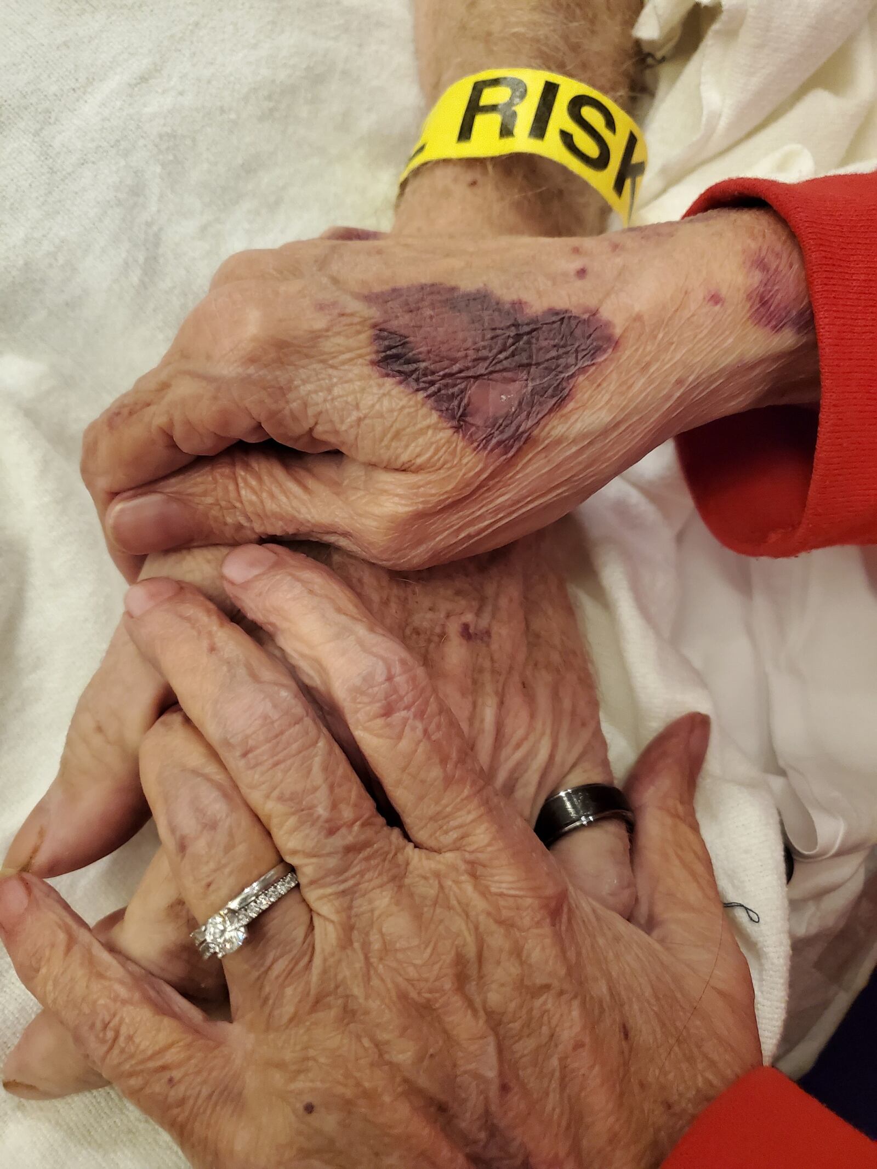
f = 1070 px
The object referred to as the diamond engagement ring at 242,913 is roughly 1 inch long.
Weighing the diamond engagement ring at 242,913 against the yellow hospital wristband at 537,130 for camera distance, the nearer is the diamond engagement ring.
